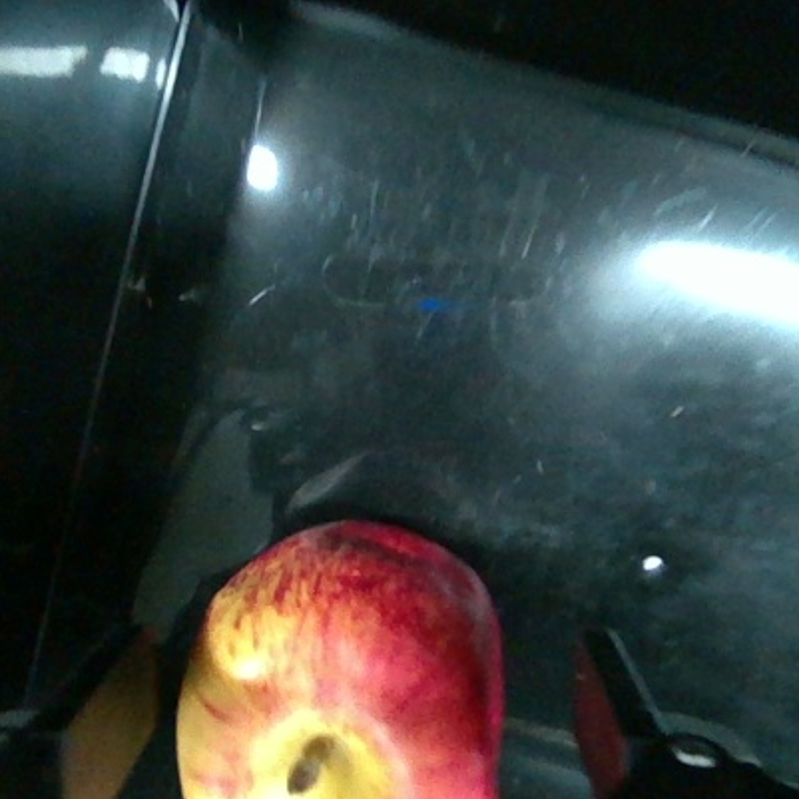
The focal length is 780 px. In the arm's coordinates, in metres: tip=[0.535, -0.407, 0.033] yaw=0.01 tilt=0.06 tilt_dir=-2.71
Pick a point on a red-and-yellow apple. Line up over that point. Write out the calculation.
Red-and-yellow apple: pixel (343, 694)
Going straight down, the gripper lands at: (362, 677)
Gap right in the picture ≈ 0.002 m
Gap up in the picture ≈ 0.016 m (as if seen from straight overhead; perspective puts the point's pixel below the landing spot)
Picture right, in the arm's axes = (cos(yaw), sin(yaw)) = (cos(0.01), sin(0.01)) = (1.000, 0.010)
Picture up, in the arm's axes = (-sin(yaw), cos(yaw)) = (-0.010, 1.000)
Move = gap right × picture right + gap up × picture up = 0.002 × (1.000, 0.010) + 0.016 × (-0.010, 1.000) = (0.002, 0.016) m
Goal = tip + move = (0.535, -0.407) + (0.002, 0.016) = (0.537, -0.391) m
Distance to move = √(0.002² + 0.016²) = 0.016 m
Lined up already (within 0.02 m)? 0.016 < 0.02, so yes
